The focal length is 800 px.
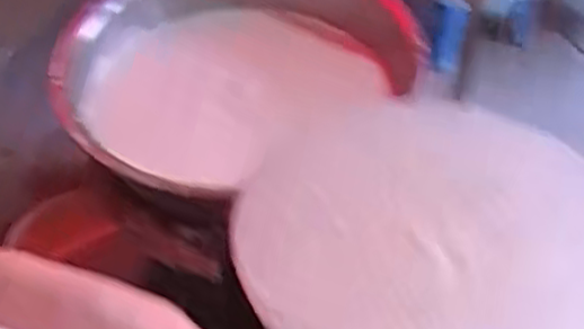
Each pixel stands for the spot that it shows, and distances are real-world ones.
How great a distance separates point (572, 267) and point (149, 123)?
0.649 metres

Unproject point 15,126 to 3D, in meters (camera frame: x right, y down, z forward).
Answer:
(-0.706, -0.097, 2.076)

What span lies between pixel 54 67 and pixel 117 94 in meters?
0.105

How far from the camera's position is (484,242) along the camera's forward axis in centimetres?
73.4

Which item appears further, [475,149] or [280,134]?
[280,134]

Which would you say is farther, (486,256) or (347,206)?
(347,206)

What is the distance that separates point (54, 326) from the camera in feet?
1.151

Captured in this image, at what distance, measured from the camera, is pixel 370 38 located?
1274mm

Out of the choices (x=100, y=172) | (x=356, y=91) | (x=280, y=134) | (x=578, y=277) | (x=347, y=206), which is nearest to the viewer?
(x=578, y=277)

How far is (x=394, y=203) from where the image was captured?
780mm

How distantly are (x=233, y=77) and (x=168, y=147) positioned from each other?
0.603ft

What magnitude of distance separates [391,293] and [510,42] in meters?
1.855

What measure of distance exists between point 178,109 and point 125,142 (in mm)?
90

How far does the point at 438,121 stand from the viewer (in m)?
0.911

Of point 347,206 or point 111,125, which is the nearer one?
point 347,206

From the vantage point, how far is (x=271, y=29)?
1.302 metres

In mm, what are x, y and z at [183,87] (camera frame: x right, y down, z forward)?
(-161, -114, 1191)

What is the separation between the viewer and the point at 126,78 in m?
1.211

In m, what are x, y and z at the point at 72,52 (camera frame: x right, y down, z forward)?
(-0.301, -0.154, 1.113)

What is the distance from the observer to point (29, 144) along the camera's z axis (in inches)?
80.38

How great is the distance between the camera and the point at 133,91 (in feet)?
3.878

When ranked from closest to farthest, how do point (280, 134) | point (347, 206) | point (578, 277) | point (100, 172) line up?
1. point (578, 277)
2. point (347, 206)
3. point (280, 134)
4. point (100, 172)

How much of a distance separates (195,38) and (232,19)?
72 millimetres
